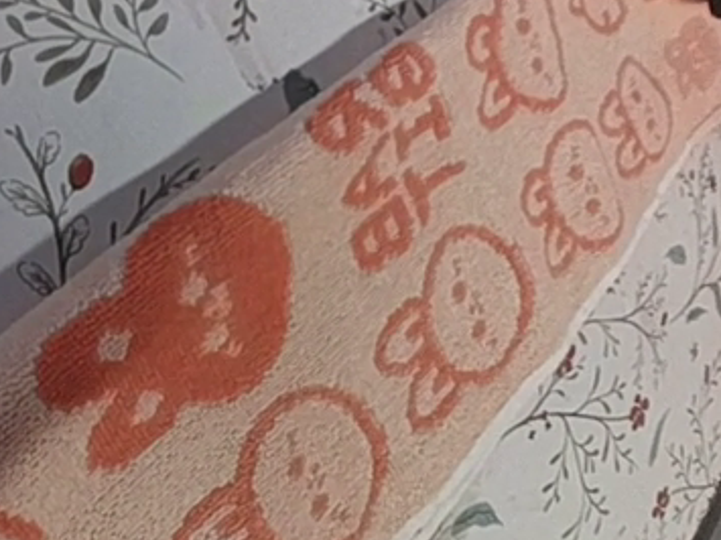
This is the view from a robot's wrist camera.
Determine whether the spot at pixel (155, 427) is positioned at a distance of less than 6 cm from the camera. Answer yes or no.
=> No
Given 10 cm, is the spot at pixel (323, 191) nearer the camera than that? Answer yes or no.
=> No
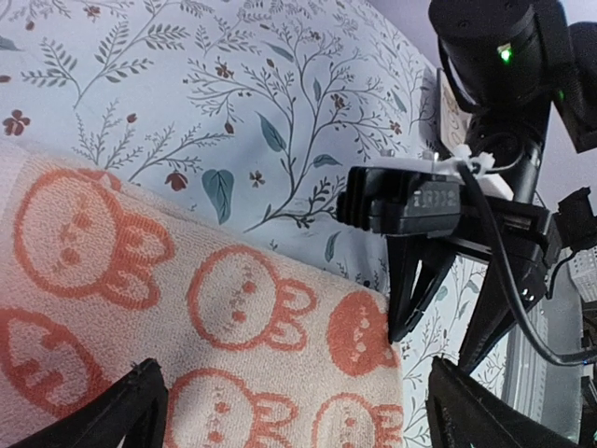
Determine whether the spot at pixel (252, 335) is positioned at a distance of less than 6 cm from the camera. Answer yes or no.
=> No
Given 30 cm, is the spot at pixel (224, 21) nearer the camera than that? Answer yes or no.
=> Yes
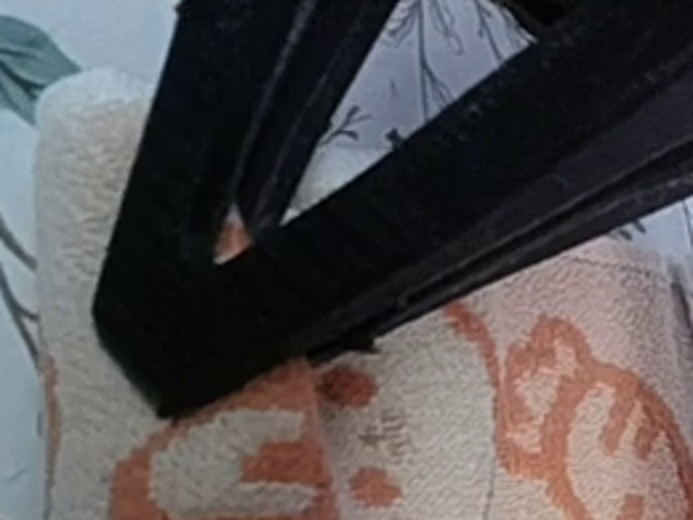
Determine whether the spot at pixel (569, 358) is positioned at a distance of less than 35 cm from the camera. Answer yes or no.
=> Yes
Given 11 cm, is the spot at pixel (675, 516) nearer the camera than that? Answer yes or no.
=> No
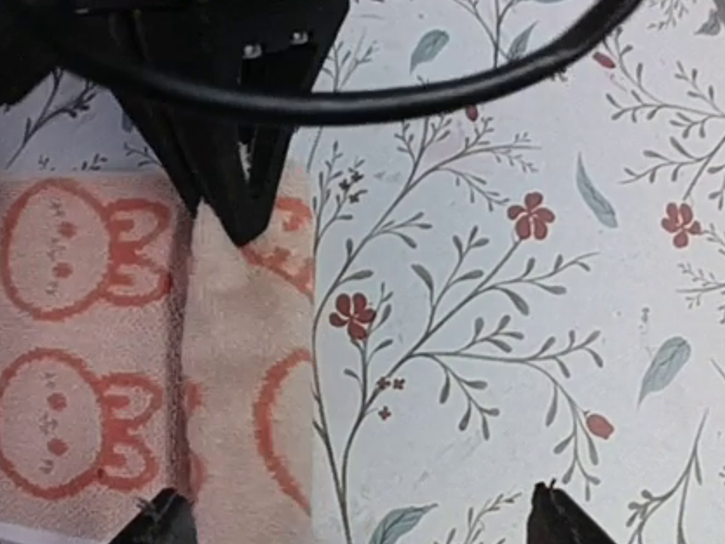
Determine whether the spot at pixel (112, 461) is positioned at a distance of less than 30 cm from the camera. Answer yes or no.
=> Yes
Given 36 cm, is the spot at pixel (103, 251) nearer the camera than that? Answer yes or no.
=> Yes
